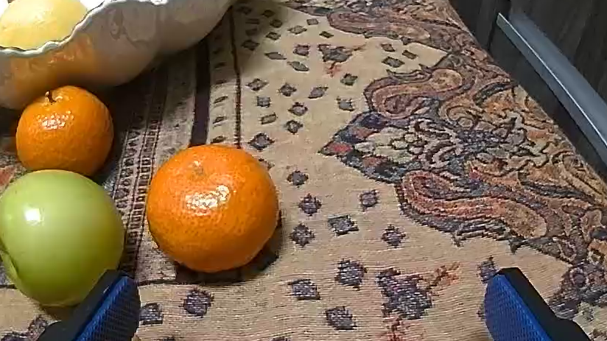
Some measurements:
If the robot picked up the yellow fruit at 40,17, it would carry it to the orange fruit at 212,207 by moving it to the right in the frame.
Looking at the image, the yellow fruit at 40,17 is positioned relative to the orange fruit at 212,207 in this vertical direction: up.
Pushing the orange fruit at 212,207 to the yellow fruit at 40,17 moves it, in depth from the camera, farther
